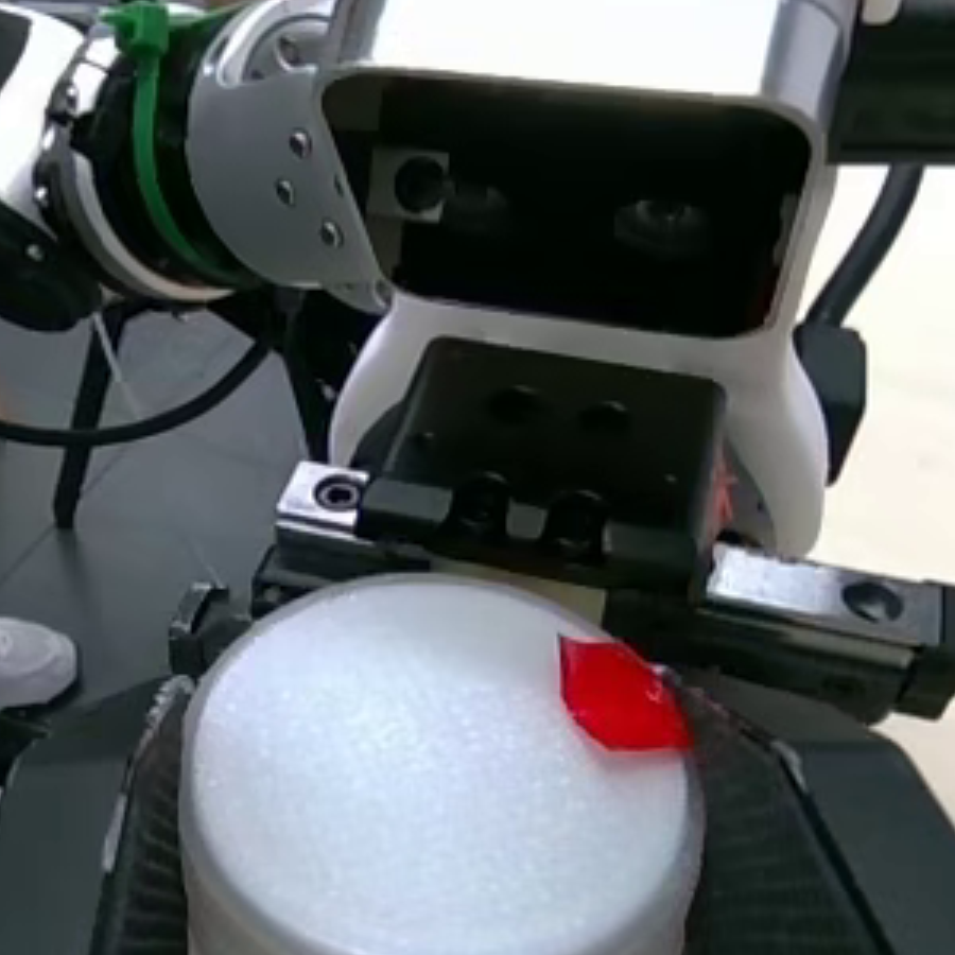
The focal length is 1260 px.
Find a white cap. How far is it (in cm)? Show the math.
Pixel: (437, 889)
Edges: (186, 865), (695, 865)
Apparent span = 695 - 186 = 509 px
Real span ≈ 3.4 cm
Depth = focal length · real span / apparent span = 1260 · 3.4 / 509 = 8.4 cm
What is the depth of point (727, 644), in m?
0.12
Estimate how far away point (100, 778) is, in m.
0.08
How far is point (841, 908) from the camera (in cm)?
6.6
